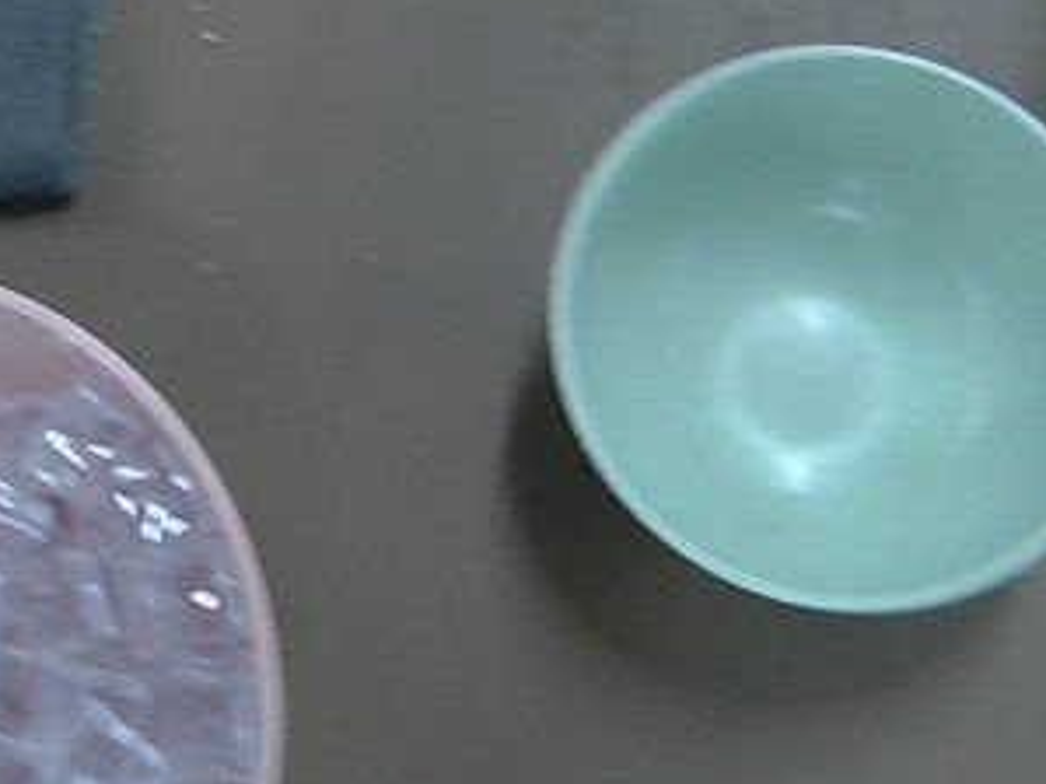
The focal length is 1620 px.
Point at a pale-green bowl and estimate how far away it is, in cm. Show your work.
Position in the image: (848, 302)
Endpoints: (850, 47), (850, 610)
Span in pixels = 610 − 47 = 563 px
Physical span ≈ 13.5 cm
Depth = focal length × physical span / span in pixels = 1620 × 13.5 / 563 = 38.8 cm
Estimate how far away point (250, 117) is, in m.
0.464
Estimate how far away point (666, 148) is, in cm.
39.8
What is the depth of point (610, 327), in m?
0.403
